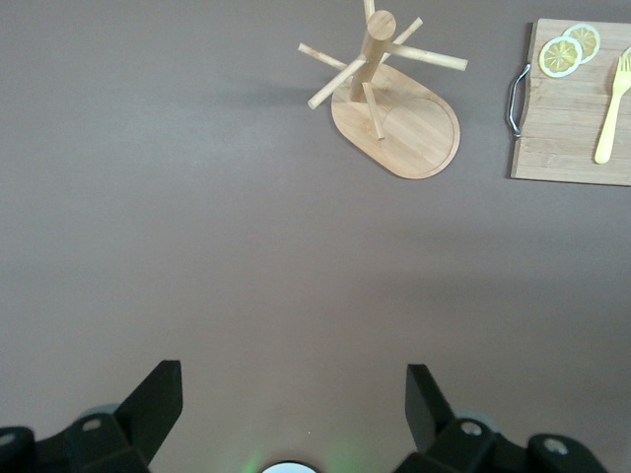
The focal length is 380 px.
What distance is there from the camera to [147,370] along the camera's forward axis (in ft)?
2.28

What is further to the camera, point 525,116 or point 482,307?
point 482,307

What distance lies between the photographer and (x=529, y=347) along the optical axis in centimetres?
67.5

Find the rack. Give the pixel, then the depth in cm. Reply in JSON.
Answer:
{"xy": [394, 113], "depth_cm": 60.7}

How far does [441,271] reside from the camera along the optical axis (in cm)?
65.5

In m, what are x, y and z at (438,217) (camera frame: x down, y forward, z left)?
(-0.039, 0.640, -0.200)

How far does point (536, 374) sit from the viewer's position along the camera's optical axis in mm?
684

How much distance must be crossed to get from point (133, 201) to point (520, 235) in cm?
65.6

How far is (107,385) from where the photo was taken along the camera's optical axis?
2.303 feet

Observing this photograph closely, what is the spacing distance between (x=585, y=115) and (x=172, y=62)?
656mm

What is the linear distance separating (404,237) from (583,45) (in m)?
0.39

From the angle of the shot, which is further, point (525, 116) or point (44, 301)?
point (44, 301)

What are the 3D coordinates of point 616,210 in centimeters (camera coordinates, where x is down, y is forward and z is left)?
(-5.1, 63.3, -49.8)

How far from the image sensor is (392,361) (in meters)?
0.68

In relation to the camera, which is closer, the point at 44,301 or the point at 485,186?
the point at 485,186

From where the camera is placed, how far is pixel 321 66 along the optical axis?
23.70 inches

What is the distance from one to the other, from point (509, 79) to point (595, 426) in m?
0.64

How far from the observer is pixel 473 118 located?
2.007 feet
